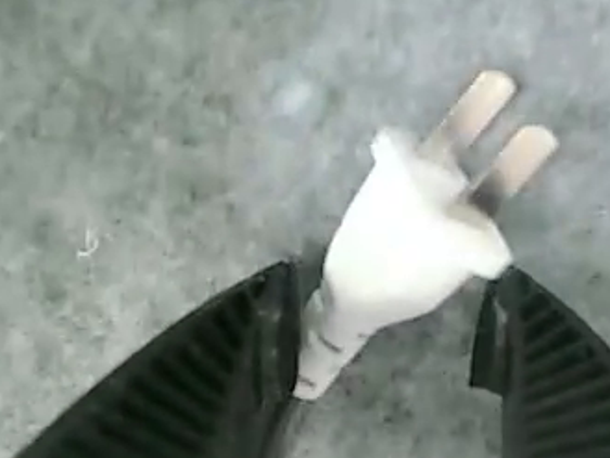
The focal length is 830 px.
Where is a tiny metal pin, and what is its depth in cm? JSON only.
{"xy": [529, 149], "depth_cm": 12.1}
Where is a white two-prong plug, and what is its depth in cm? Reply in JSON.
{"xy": [418, 232], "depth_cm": 11.1}
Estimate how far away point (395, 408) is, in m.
0.13
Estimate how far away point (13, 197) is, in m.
0.12
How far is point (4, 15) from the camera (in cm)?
11.2
